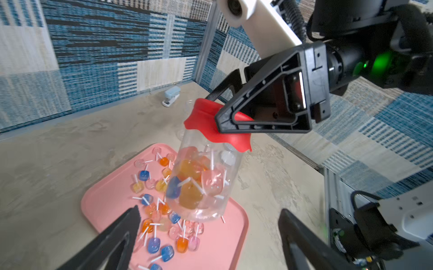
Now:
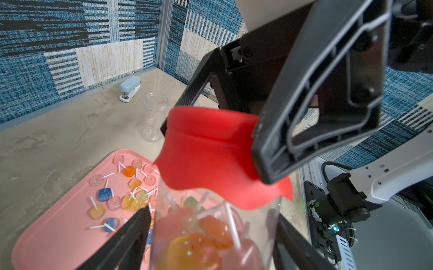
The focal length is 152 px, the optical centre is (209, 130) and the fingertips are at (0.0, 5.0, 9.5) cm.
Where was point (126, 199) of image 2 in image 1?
[159, 183]
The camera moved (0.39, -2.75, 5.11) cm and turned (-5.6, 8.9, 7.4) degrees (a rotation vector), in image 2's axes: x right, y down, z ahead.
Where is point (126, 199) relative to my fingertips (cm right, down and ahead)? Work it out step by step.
Match in image 1: (159, 183)
Lens distortion: small
With the camera's turn undone = (159, 183) rotated by (5.6, -8.9, -7.4) degrees = (140, 177)
Shift in y = 177 - 199 = -22 px
Pixels from centre = 177 - 130 = 47 px
Depth = (focal length * move down - pixels from centre * move ahead) / shift = (152 * (-2.75) - 47 * 5.11) / (-22) = (-418 - 240.17) / (-22) = -658.17 / (-22) = 29.9 cm
Right of the camera ≈ -16.3 cm
Down from the camera ≈ 12.7 cm
From the fingertips = (right, down, depth) - fingertips = (-16.3, 12.7, 29.9) - (0.0, 5.0, 9.5) = (-16.3, 7.7, 20.4) cm
Between the fingers? no
